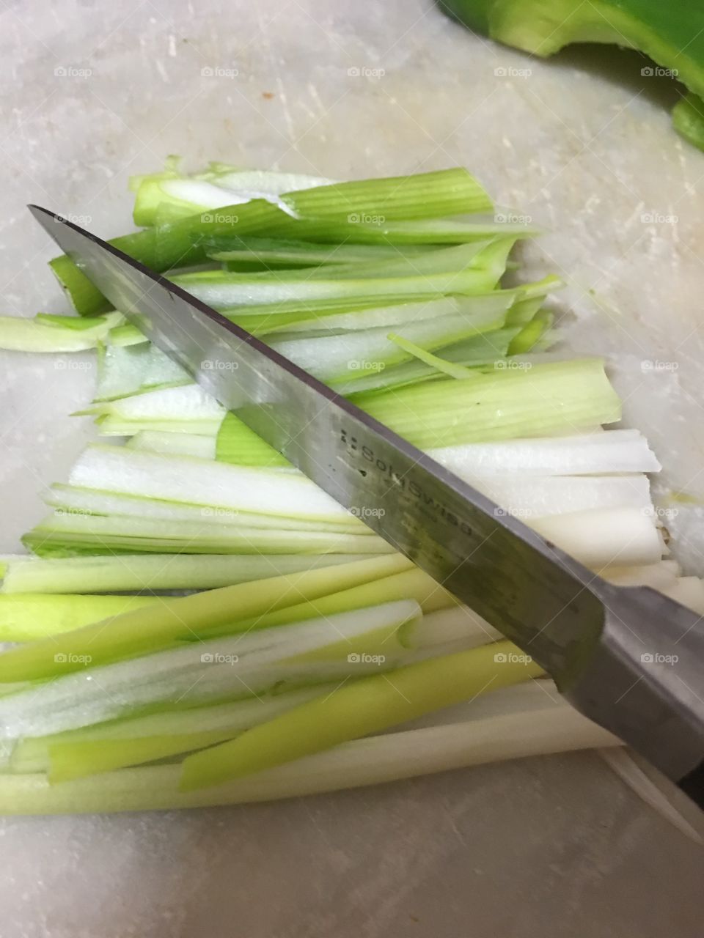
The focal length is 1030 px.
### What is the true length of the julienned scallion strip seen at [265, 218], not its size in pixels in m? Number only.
0.080

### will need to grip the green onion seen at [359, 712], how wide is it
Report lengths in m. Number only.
0.009

